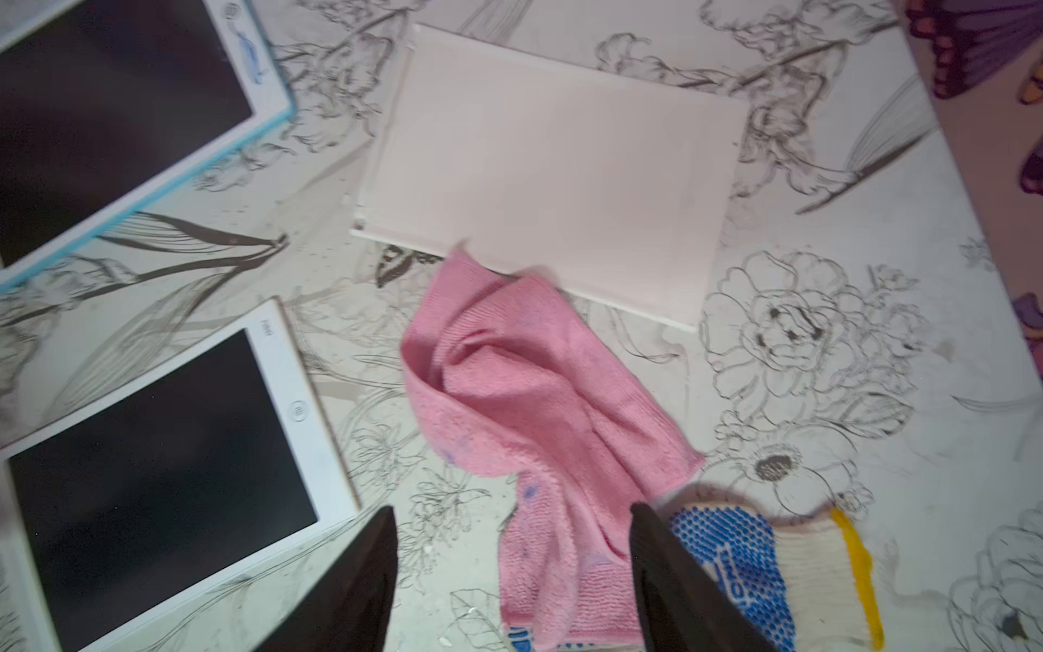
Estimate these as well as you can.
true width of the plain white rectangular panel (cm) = 15
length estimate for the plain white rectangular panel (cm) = 26
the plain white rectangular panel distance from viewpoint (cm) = 26
